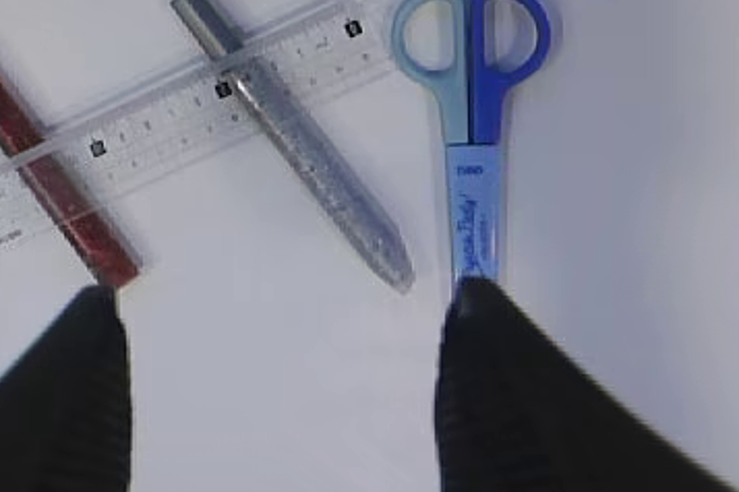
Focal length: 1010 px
find the forward offset of the red glue at (17,135) from the fingertips along the gripper's pointing direction
I need it in metres.

0.23 m

how far the ruler at (164,123) from gripper fingers
I need it in metres.

0.24 m

The red glue at (17,135) - right of the hand or not?

No

